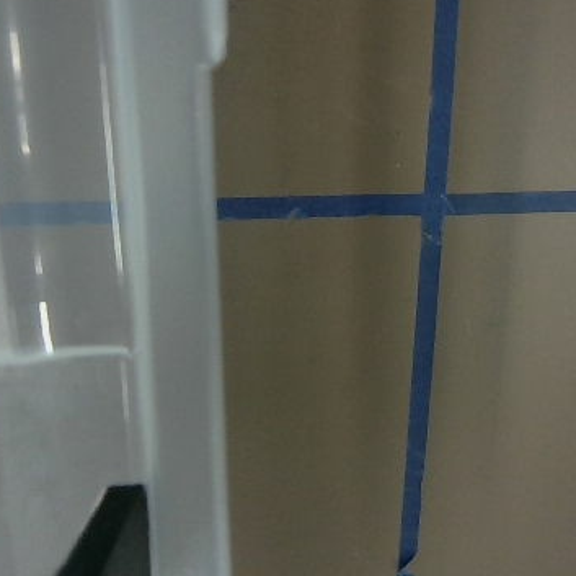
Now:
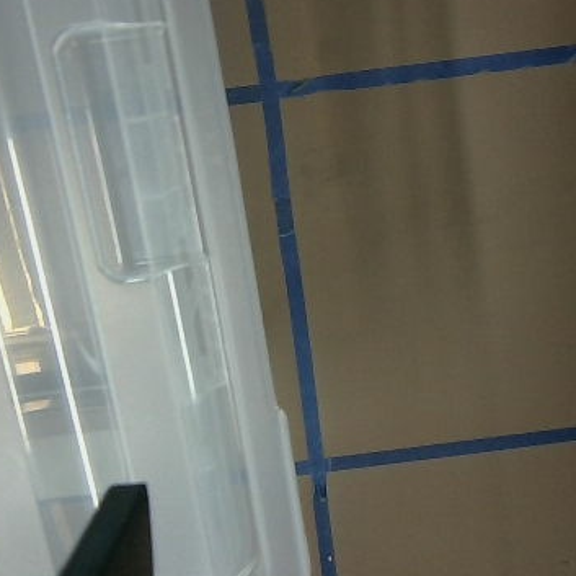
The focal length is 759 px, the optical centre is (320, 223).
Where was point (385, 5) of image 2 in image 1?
[36, 118]
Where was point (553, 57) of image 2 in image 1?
[268, 209]
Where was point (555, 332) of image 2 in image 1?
[253, 528]
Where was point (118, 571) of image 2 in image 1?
on the gripper
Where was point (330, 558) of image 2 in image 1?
out of view
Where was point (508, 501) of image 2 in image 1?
out of view
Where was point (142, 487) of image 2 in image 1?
on the gripper
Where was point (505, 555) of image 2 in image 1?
out of view
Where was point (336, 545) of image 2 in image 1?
out of view
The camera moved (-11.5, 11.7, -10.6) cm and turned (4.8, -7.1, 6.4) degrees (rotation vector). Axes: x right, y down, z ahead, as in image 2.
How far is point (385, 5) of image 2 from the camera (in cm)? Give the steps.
In image 1: (36, 118)
Lens distortion: small
Without the rotation = (36, 118) rotated by (-4.8, 7.1, -6.4) degrees = (134, 211)
Parallax in x = 134 − 385 = -251 px
Pixels from centre = 134 − 320 = -186 px
Depth = (focal length × move right − pixels from centre × move ahead) ÷ parallax = (759 × (-11.5) − (-186) × (-10.6)) ÷ (-251) = (-8728.5 − 1971.6) ÷ (-251) = -10700.1 ÷ (-251) = 42.6 cm
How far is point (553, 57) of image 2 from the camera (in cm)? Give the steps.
In image 1: (268, 209)
Lens distortion: small
Without the rotation = (268, 209) rotated by (-4.8, 7.1, -6.4) degrees = (364, 273)
Parallax in y = 273 − 57 = 216 px
Pixels from centre = 273 − 223 = 50 px
Depth = (focal length × move down − pixels from centre × move ahead) ÷ parallax = (759 × 11.7 − 50 × (-10.6)) ÷ 216 = (8880.3 − (-530)) ÷ 216 = 9410.3 ÷ 216 = 43.6 cm
